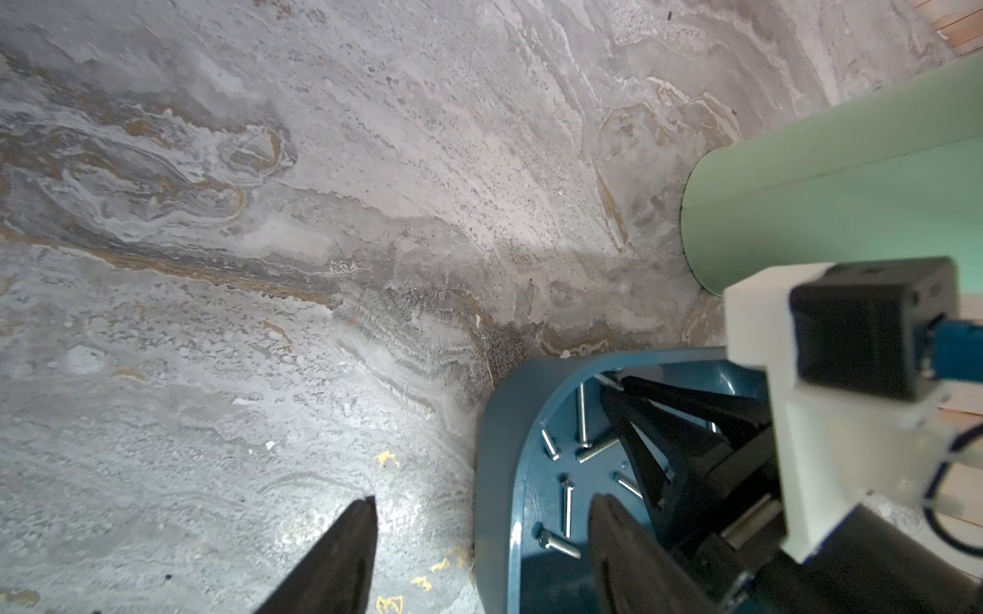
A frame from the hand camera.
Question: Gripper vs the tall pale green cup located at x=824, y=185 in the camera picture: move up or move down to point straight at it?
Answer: Up.

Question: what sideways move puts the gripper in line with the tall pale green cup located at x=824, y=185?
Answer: Right by 16.7 cm.

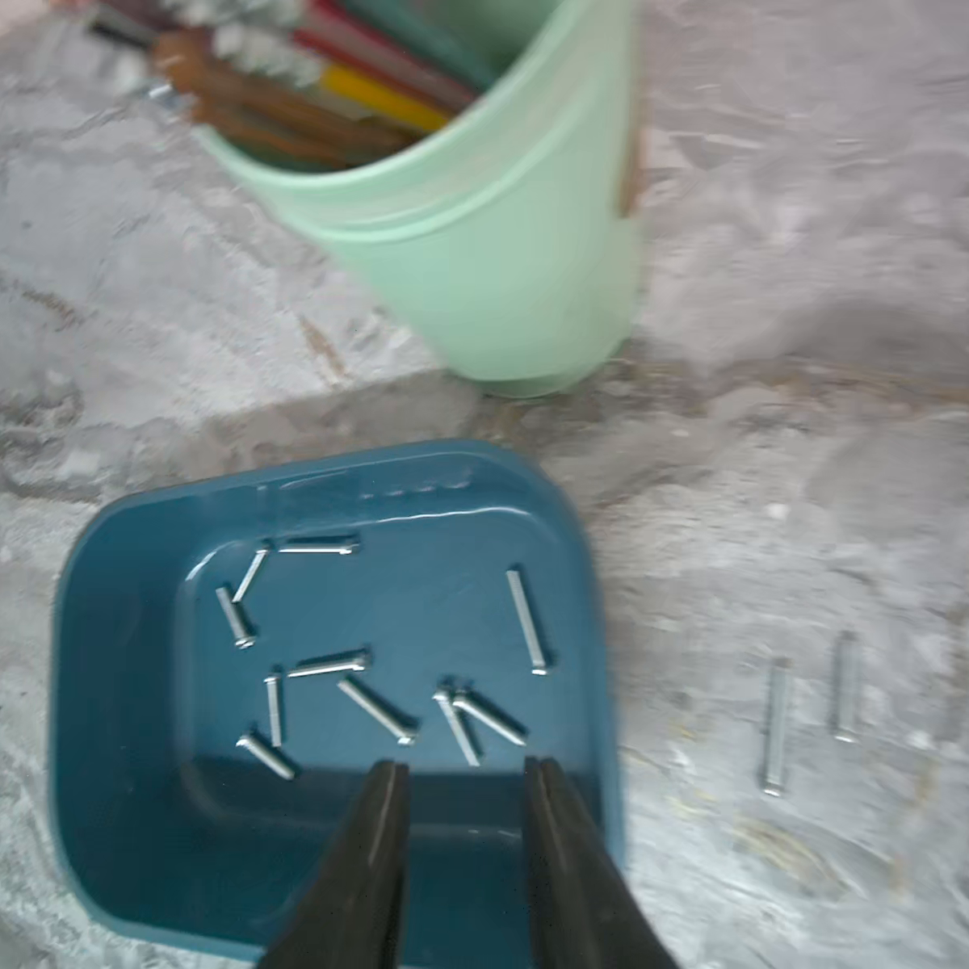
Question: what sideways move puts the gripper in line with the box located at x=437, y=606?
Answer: Left by 1.8 cm.

